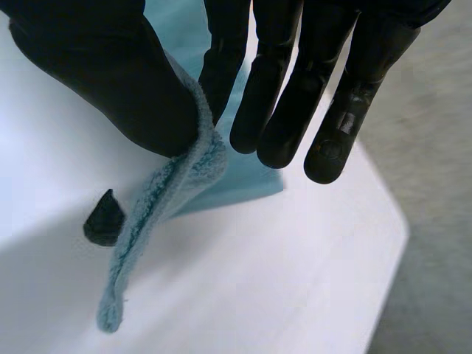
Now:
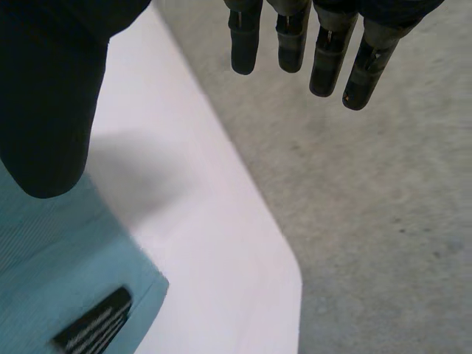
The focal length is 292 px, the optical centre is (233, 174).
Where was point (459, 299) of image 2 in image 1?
out of view
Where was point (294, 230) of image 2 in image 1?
[402, 192]
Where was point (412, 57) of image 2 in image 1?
out of view
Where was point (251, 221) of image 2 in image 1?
[358, 180]
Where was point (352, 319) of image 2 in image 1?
[460, 276]
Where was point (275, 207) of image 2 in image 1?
[384, 172]
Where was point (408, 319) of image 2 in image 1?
out of view
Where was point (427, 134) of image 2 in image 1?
out of view
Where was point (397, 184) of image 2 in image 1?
out of view
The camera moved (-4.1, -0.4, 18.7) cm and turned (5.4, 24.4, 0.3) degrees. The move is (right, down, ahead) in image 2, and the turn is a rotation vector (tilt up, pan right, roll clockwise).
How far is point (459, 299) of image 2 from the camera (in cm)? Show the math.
Same point in image 1: out of view, so can't triangulate
Estimated depth ≈ 54.4 cm
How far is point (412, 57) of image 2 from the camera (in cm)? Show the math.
Same point in image 1: out of view, so can't triangulate
Estimated depth ≈ 46.0 cm
